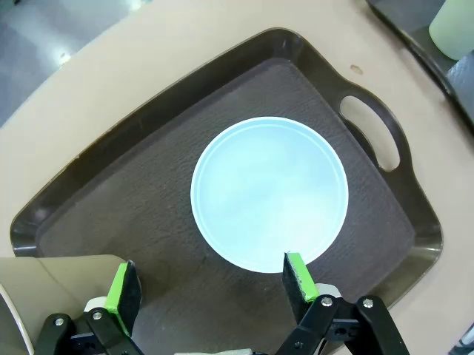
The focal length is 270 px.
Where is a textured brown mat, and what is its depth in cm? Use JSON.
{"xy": [141, 200], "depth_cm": 24.4}
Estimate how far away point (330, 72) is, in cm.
23.6
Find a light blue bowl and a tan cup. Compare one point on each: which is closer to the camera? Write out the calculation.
Light blue bowl: pixel (268, 192), depth ≈ 18.9 cm
Tan cup: pixel (44, 289), depth ≈ 10.3 cm
Depths: 10.3 < 18.9
Closer to the camera: tan cup
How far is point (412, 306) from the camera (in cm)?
21.7
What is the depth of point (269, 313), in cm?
22.3
